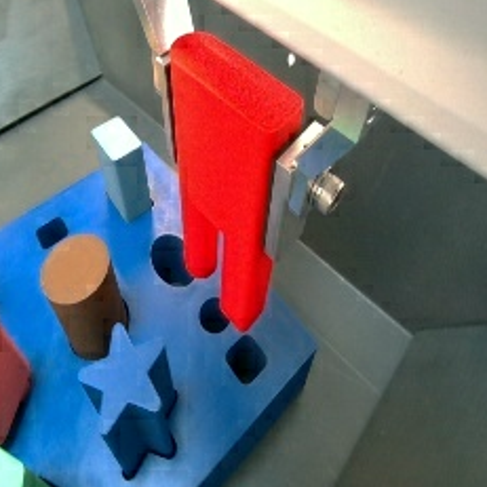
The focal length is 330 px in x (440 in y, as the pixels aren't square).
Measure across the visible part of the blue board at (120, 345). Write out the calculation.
Actual size ~ 23.4 cm
Opposite edges: (14, 221), (229, 473)
Size in the image = sqrt((229 - 14)**2 + (473 - 221)**2) = 331 px
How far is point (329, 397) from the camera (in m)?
0.254
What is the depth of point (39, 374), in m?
0.214
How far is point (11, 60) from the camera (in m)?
0.447
